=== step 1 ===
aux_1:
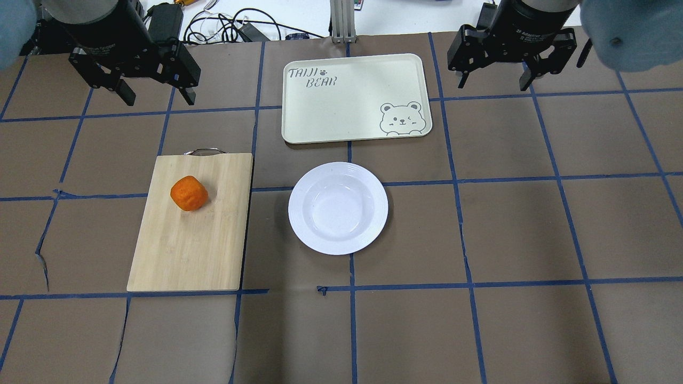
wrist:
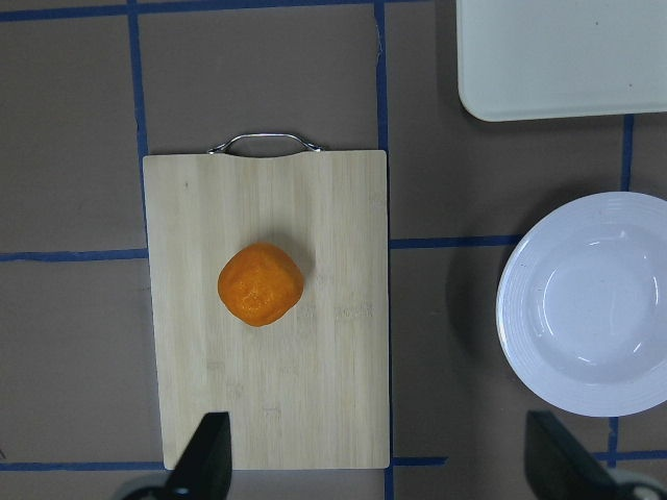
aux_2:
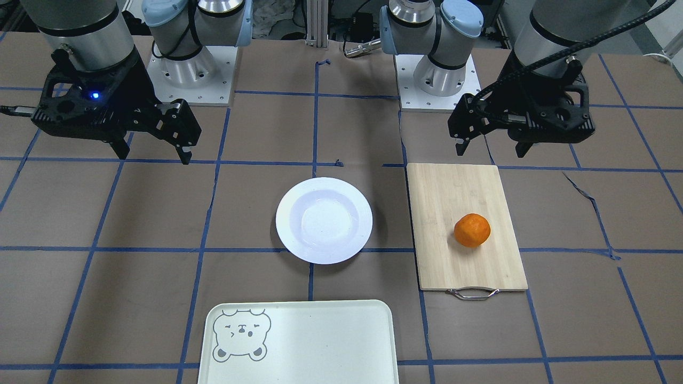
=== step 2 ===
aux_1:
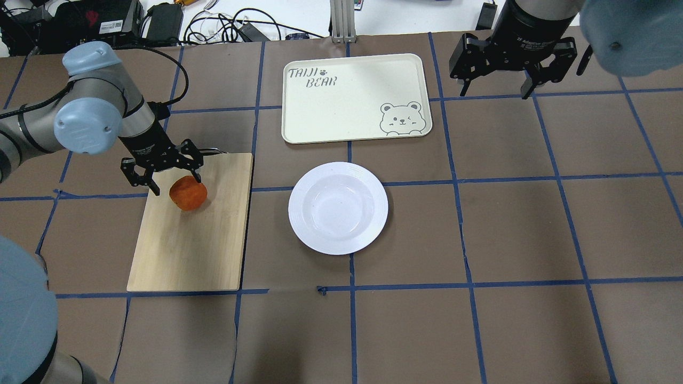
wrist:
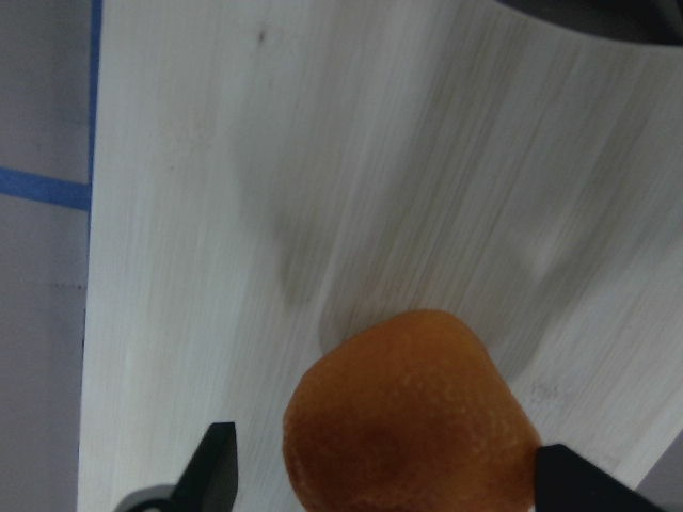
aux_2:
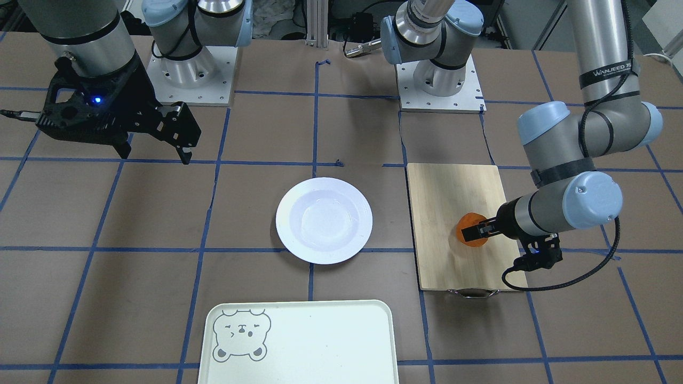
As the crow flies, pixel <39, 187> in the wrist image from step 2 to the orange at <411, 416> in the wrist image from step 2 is 14.3 cm.
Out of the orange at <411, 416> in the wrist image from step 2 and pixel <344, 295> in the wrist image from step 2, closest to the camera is the orange at <411, 416> in the wrist image from step 2.
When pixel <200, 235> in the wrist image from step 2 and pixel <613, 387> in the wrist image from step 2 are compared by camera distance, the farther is pixel <613, 387> in the wrist image from step 2.
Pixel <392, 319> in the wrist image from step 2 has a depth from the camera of 17.3 cm.
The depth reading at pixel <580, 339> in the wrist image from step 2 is 18.4 cm.
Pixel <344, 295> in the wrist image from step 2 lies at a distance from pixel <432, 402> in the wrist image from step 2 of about 5.3 cm.
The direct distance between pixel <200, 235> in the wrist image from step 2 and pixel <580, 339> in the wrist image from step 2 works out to 14.2 cm.
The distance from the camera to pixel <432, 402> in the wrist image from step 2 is 13.5 cm.
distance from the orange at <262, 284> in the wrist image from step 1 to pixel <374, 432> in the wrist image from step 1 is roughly 21.2 cm
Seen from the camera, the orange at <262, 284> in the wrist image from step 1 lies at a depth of 42.5 cm.
